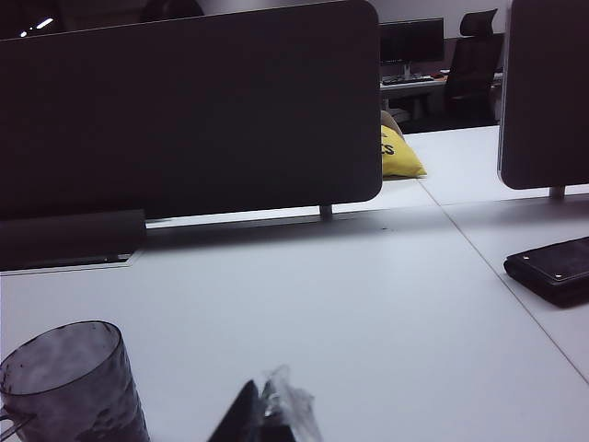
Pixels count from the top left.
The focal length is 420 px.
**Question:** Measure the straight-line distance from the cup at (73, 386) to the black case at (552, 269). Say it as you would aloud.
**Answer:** forty-six centimetres

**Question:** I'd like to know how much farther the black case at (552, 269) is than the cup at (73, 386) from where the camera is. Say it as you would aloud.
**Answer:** twenty centimetres

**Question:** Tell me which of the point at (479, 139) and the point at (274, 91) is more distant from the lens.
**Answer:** the point at (479, 139)

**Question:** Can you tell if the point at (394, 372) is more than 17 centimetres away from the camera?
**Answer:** yes

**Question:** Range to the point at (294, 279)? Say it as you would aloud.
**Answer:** fifty-five centimetres

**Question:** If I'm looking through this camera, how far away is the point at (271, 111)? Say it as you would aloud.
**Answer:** sixty-eight centimetres

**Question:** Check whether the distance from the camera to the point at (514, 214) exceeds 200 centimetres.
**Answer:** no

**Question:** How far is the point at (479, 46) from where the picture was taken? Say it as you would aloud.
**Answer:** two hundred fifty-eight centimetres

